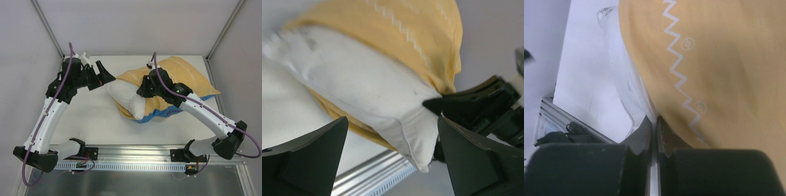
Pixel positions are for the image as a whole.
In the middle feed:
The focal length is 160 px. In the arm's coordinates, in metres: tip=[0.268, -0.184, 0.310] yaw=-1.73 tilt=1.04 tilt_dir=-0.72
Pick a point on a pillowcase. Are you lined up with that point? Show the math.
Pillowcase: pixel (421, 36)
Where the gripper would land, going straight down: (305, 101)
Error right in the picture ≈ 0.127 m
Error up in the picture ≈ 0.119 m
Picture right, in the arm's axes = (cos(yaw), sin(yaw)) = (cos(-1.73), sin(-1.73)) = (-0.159, -0.987)
Picture up, in the arm's axes = (-sin(yaw), cos(yaw)) = (0.987, -0.159)
Move = error right × picture right + error up × picture up = 0.127 × (-0.159, -0.987) + 0.119 × (0.987, -0.159) = (0.097, -0.144) m
New position = tip + move = (0.268, -0.184) + (0.097, -0.144) = (0.365, -0.328) m
Length of the move = √(0.097² + (-0.144)²) = 0.174 m
Lined up (within 0.02 m)? 0.174 ≥ 0.02, so no
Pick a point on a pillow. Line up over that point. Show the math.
Pillow: pixel (352, 77)
Where the gripper would land, going straight down: (305, 101)
Error right in the picture ≈ 0.013 m
Error up in the picture ≈ 0.045 m
Picture right, in the arm's axes = (cos(yaw), sin(yaw)) = (cos(-1.73), sin(-1.73)) = (-0.159, -0.987)
Picture up, in the arm's axes = (-sin(yaw), cos(yaw)) = (0.987, -0.159)
Move = error right × picture right + error up × picture up = 0.013 × (-0.159, -0.987) + 0.045 × (0.987, -0.159) = (0.042, -0.020) m
New position = tip + move = (0.268, -0.184) + (0.042, -0.020) = (0.310, -0.204) m
Length of the move = √(0.042² + (-0.020)²) = 0.047 m
Lined up before moving (within 0.02 m)? 0.047 ≥ 0.02, so no
